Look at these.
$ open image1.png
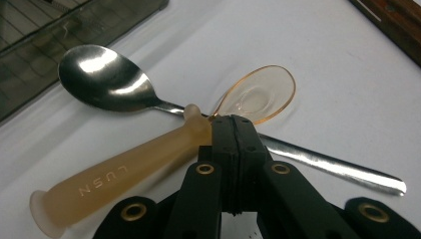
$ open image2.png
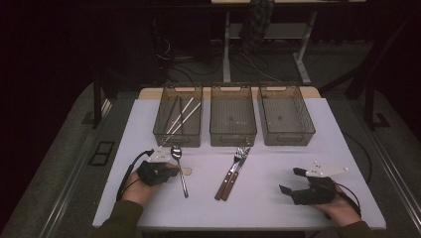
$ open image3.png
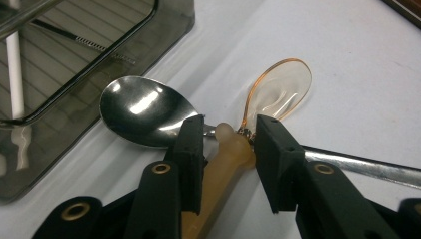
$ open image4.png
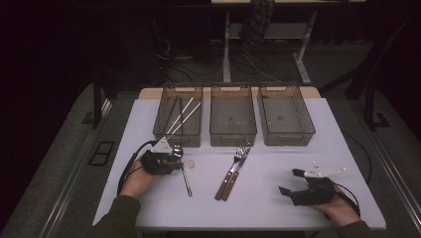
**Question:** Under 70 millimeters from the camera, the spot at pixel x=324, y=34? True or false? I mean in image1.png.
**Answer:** False.

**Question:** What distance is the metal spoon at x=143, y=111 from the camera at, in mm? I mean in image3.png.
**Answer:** 101 millimeters.

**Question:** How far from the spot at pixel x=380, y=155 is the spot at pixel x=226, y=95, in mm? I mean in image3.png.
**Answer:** 86 millimeters.

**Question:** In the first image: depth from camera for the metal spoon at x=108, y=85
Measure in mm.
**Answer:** 113 millimeters.

